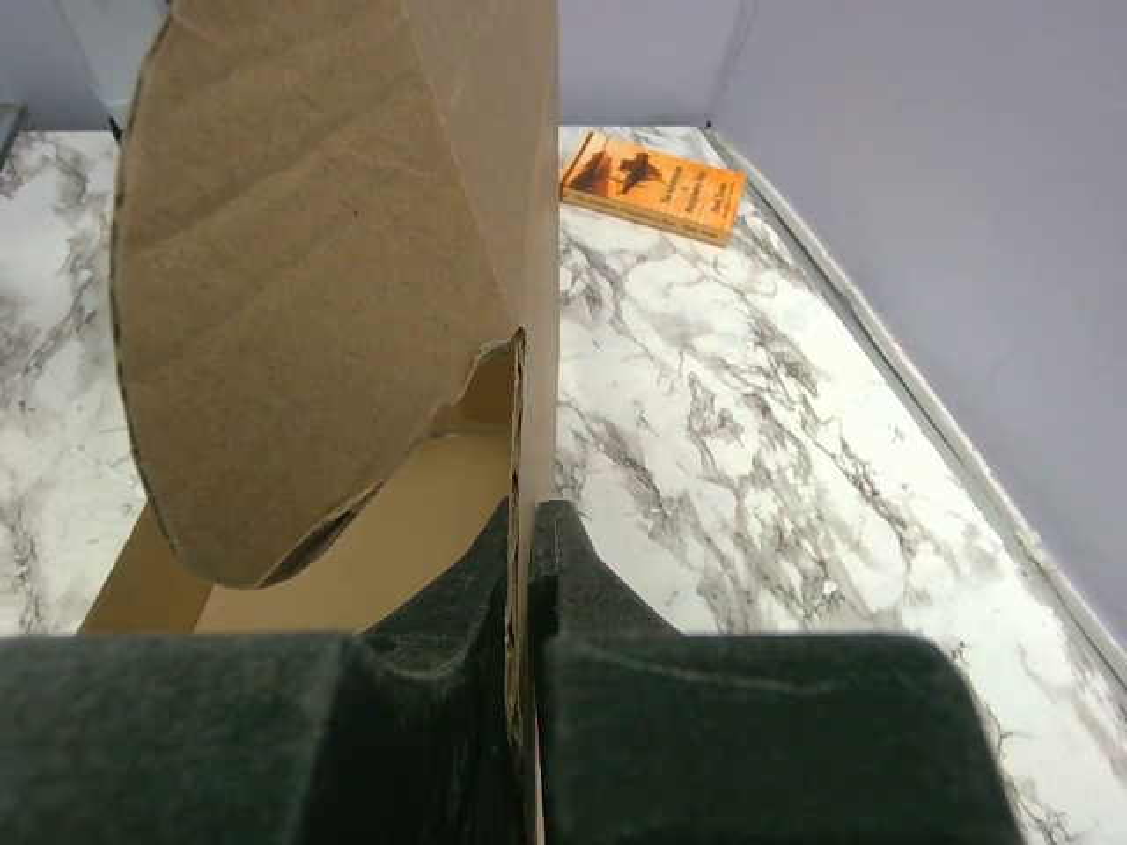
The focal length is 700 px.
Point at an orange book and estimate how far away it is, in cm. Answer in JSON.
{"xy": [617, 176], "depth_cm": 68.8}
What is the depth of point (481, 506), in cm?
40.1
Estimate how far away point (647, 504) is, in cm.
45.7
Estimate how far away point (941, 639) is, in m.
0.42
